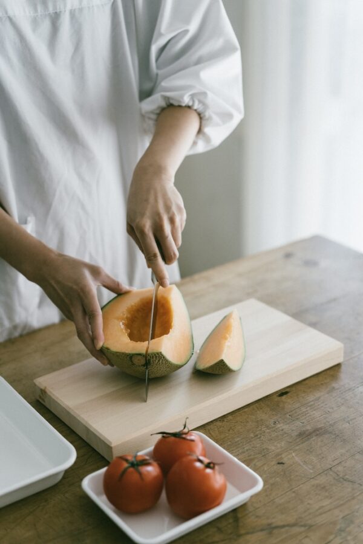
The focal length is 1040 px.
**In the real world, how long is the wooden cutting board at (185,388)? Roughly is fine.**
0.4 meters

**Which object has the greater depth, the tomato at (194,486) or the wooden cutting board at (185,388)?**
the wooden cutting board

**Would the tomato at (194,486) make it through a 0.03 meters-wide passage?**
nope

**What is the Euclidean distance between the tomato at (194,486) and the kitchen knife at (151,330)? Roughly is fine.**
0.3 meters

**The kitchen knife at (151,330) is how far from the camera? Roughly is fine.**
1.4 meters

